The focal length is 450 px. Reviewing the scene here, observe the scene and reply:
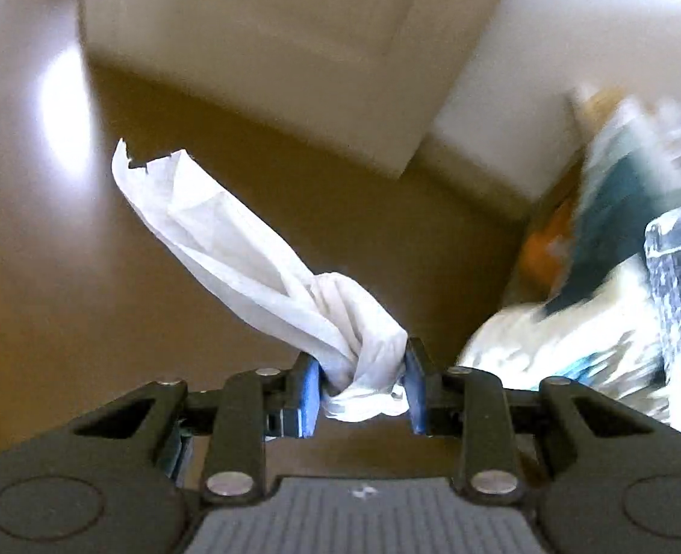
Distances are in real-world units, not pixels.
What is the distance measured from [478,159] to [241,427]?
0.875 m

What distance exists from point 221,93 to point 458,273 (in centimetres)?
57.2

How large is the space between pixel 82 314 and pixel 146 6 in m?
0.577

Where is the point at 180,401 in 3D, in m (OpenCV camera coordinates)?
(-0.034, 0.027, 0.089)

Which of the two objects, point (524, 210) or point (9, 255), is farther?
point (524, 210)

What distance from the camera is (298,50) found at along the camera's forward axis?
70.0 centimetres

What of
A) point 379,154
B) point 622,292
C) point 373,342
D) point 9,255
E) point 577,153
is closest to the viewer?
point 373,342

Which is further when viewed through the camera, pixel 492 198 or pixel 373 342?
pixel 492 198

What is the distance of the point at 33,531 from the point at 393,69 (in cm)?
75.1

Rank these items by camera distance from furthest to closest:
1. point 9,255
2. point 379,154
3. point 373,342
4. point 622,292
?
point 379,154 → point 9,255 → point 622,292 → point 373,342

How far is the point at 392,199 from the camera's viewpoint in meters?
0.834

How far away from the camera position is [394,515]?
5.5cm

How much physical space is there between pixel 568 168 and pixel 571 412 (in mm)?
813

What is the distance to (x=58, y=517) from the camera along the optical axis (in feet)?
0.161

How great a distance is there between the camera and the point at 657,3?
466mm

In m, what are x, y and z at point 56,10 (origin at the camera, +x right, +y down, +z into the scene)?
(-0.761, -0.674, 0.858)

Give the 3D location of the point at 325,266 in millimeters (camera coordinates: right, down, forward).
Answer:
(-24, -16, 719)

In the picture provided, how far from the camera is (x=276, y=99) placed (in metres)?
0.797

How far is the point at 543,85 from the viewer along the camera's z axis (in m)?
0.674

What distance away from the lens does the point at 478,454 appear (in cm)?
6.8

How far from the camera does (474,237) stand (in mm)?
850

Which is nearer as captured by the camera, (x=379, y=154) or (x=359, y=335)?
(x=359, y=335)

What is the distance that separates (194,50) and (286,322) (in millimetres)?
809
